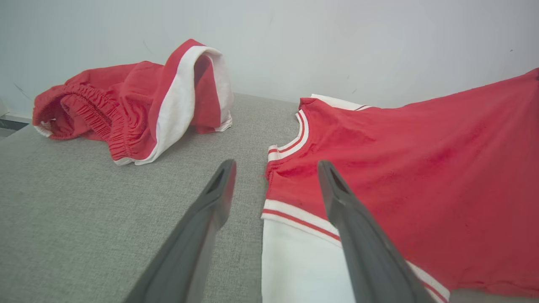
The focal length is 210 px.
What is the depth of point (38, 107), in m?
0.206
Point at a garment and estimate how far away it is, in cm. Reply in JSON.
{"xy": [129, 105], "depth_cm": 20.5}
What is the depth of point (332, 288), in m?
0.146
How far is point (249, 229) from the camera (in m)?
0.175
